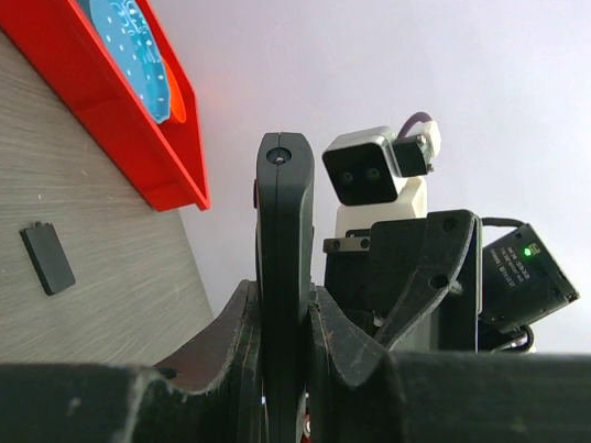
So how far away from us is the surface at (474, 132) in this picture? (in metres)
Roughly 0.771 metres.

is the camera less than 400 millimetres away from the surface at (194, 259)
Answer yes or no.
no

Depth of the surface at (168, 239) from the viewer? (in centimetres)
About 64.9 centimetres.

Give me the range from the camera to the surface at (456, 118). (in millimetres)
The camera is 772 millimetres from the surface at (456, 118).

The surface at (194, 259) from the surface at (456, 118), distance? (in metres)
It comes to 0.523 metres.

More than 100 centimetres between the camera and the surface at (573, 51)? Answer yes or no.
no

